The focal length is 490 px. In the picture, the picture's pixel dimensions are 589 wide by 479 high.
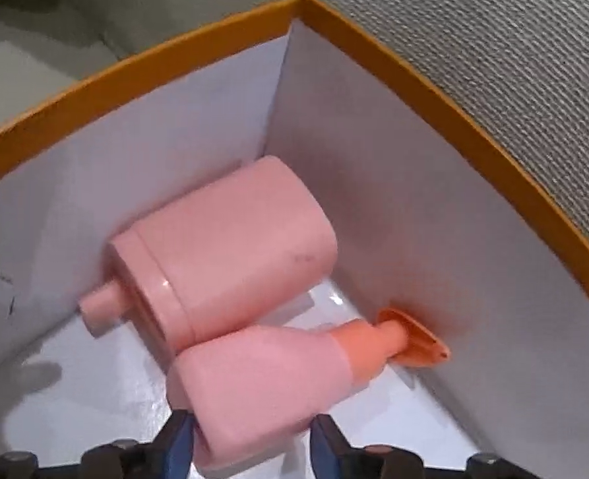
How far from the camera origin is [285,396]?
14.4cm

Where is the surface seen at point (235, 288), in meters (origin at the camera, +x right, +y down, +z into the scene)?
(-0.018, 0.015, 0.148)

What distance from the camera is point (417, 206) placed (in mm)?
156

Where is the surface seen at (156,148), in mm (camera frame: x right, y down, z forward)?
(-42, -29, 146)

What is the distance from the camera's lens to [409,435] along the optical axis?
0.586 feet

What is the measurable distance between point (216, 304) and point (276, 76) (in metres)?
0.079

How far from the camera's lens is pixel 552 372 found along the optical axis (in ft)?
0.471

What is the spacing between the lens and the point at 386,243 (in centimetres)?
17.2

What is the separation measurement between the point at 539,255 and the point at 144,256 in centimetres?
11.8

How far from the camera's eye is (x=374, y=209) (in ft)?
0.553

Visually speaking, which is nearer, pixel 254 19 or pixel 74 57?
pixel 254 19

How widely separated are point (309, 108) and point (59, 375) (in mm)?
134

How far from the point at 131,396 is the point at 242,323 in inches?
2.14

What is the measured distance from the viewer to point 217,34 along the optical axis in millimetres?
133

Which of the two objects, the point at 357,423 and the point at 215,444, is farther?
the point at 357,423

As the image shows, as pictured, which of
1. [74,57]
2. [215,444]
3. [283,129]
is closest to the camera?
[215,444]

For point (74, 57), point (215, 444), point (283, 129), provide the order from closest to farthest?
point (215, 444) < point (283, 129) < point (74, 57)

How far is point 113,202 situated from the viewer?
0.488 ft

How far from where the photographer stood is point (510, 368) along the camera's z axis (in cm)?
15.6

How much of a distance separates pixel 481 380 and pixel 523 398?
0.058 feet

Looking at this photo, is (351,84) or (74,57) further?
(74,57)

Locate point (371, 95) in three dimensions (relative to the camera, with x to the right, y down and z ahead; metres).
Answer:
(0.024, -0.045, 0.148)
